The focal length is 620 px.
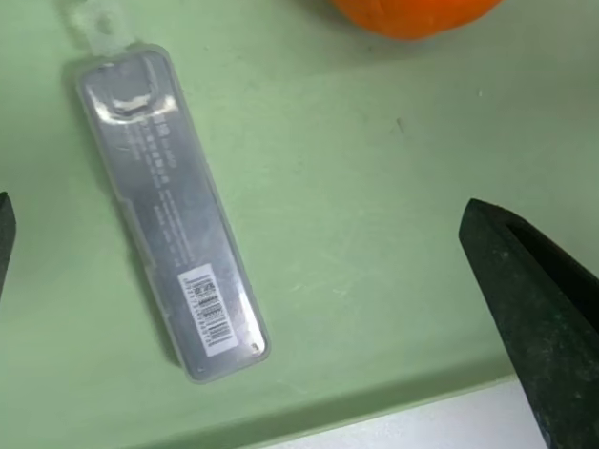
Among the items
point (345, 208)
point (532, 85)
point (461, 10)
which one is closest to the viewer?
point (461, 10)

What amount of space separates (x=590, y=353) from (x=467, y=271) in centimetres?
19.3

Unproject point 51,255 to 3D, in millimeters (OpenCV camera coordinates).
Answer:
(-95, 12, 223)

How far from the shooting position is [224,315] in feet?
0.760

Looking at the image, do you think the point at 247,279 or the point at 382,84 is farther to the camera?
the point at 382,84

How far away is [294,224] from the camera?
0.831 ft

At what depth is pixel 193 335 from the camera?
228 mm

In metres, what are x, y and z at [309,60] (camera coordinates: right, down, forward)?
(0.003, -0.065, 0.250)

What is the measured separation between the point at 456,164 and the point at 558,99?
5.4 cm

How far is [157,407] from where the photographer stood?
241mm

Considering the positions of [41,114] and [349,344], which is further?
[349,344]

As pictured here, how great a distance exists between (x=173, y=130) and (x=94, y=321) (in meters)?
0.080

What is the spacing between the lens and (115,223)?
23.0 cm

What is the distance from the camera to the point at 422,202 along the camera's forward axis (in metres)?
0.270

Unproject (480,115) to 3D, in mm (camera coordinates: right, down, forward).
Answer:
(74, -45, 276)

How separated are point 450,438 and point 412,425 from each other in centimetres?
2.0

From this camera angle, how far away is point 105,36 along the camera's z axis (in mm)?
224

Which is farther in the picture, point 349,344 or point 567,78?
point 567,78

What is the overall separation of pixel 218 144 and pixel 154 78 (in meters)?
0.037

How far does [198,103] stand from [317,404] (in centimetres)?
13.4

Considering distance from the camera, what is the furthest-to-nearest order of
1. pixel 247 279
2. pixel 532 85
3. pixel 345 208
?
pixel 532 85 > pixel 345 208 > pixel 247 279

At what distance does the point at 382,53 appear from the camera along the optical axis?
260mm

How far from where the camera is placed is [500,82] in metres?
0.277
